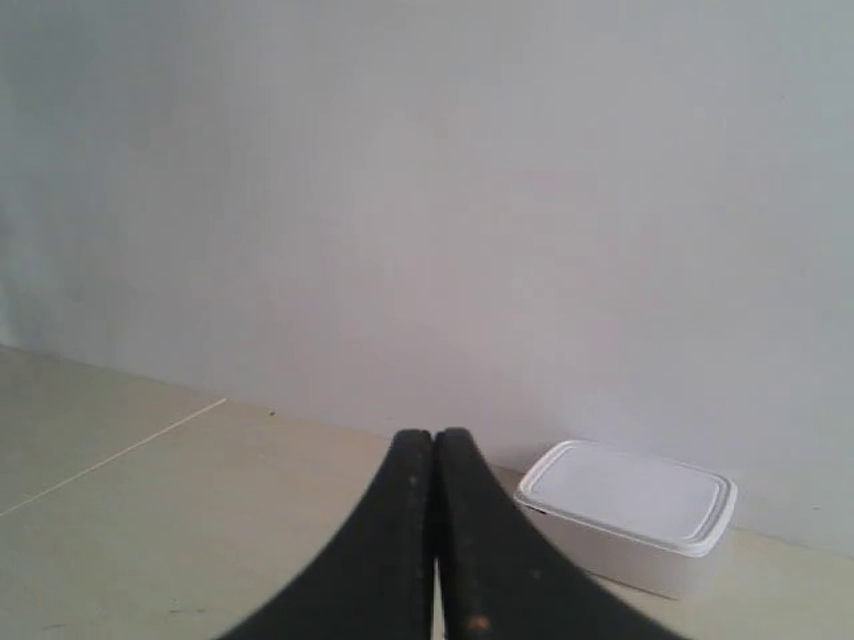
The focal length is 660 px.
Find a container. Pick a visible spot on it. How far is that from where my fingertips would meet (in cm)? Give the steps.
Where the fingertips would meet: at (433, 478), depth ≈ 12.0 cm
Container: at (642, 520), depth ≈ 60.6 cm
Ahead = object depth - fingertip depth = 60.6 - 12.0 = 48.6 cm
Right of the fingertips ≈ 19.7 cm
Down from the fingertips ≈ 17.4 cm
Distance = √(ahead² + right² + down²) = √(48.6² + 19.7² + 17.4²) = 55.3 cm
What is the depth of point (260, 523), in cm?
65.2
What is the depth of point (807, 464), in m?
0.599
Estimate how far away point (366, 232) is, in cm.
72.9
